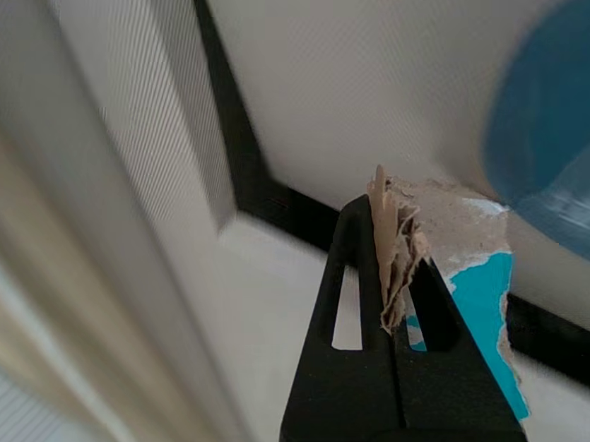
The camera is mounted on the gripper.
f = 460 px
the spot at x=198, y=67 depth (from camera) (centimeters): 14.1
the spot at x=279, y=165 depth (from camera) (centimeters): 15.8
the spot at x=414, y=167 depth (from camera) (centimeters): 12.3
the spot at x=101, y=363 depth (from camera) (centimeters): 34.5
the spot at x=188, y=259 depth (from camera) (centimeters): 24.6
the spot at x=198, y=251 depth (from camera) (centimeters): 23.4
